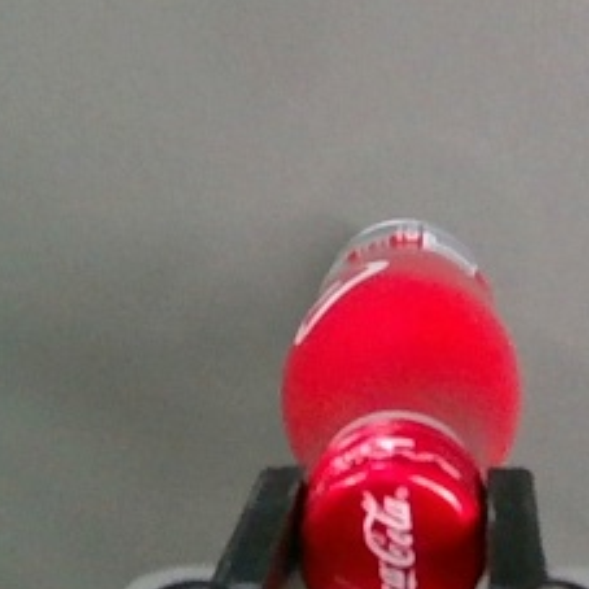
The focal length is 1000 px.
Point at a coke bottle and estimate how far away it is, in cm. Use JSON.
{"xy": [400, 374], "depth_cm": 17.3}
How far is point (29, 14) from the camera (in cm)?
38.0
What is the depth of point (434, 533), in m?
0.133
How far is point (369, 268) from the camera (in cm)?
21.5
